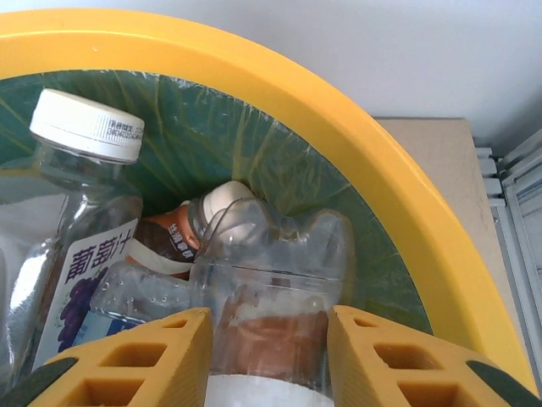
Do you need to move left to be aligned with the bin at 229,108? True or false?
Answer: True
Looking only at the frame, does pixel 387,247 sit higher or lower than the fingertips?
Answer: Pixel 387,247 is higher in the frame.
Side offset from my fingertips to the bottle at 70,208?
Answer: About 72 millimetres to the left, I think.
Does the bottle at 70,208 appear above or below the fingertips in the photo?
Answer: The bottle at 70,208 appears above the fingertips in the photo.
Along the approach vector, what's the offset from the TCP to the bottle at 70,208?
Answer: About 35 millimetres.
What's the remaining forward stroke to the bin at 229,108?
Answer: The bin at 229,108 is 70 millimetres ahead.
